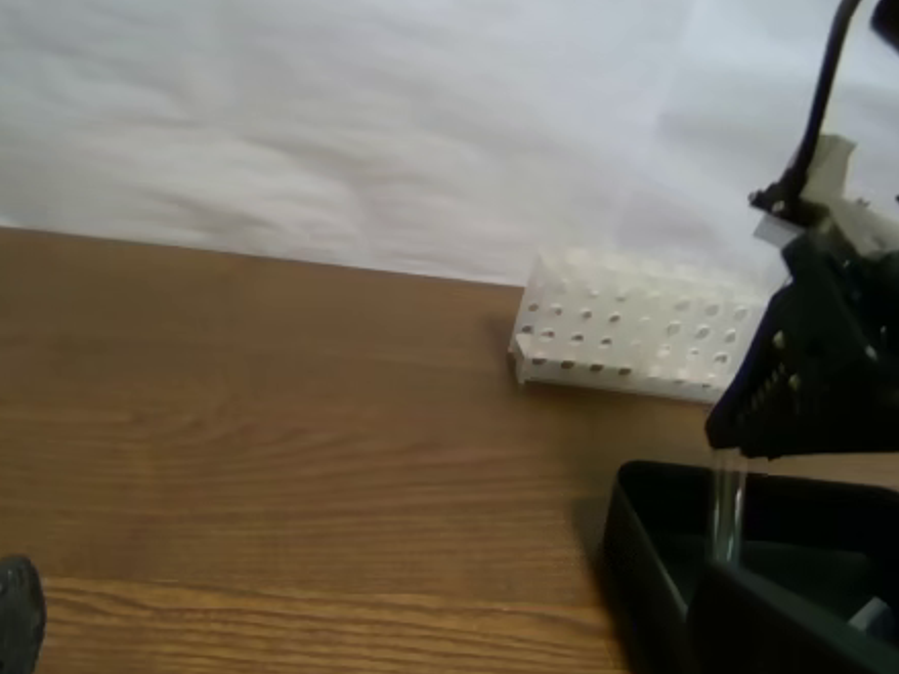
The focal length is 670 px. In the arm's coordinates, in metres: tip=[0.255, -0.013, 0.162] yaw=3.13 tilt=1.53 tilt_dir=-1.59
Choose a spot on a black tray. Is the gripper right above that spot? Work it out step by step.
Black tray: pixel (646, 564)
Spot straight below the gripper: below the image
Gap right in the image ≈ 0.143 m
Gap up in the image ≈ 0.161 m
Image right, in the arm's axes = (cos(yaw), sin(yaw)) = (cos(3.13), sin(3.13)) = (-1.000, 0.012)
Image up, in the arm's axes = (-sin(yaw), cos(yaw)) = (-0.012, -1.000)
Move = gap right × image right + gap up × image up = 0.143 × (-1.000, 0.012) + 0.161 × (-0.012, -1.000) = (-0.145, -0.159) m
New position = tip + move = (0.255, -0.013) + (-0.145, -0.159) = (0.110, -0.172) m
Length of the move = √((-0.145)² + (-0.159)²) = 0.215 m
Lined up (within 0.02 m)? 0.215 ≥ 0.02, so no
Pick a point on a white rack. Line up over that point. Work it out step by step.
White rack: pixel (633, 334)
Spot straight below the gripper: below the image
Gap right in the image ≈ 0.194 m
Gap up in the image ≈ 0.369 m
Image right, in the arm's axes = (cos(yaw), sin(yaw)) = (cos(3.13), sin(3.13)) = (-1.000, 0.012)
Image up, in the arm's axes = (-sin(yaw), cos(yaw)) = (-0.012, -1.000)
Move = gap right × image right + gap up × image up = 0.194 × (-1.000, 0.012) + 0.369 × (-0.012, -1.000) = (-0.198, -0.367) m
New position = tip + move = (0.255, -0.013) + (-0.198, -0.367) = (0.057, -0.380) m
Length of the move = √((-0.198)² + (-0.367)²) = 0.417 m
Lined up already (within 0.02 m)? 0.417 ≥ 0.02, so no
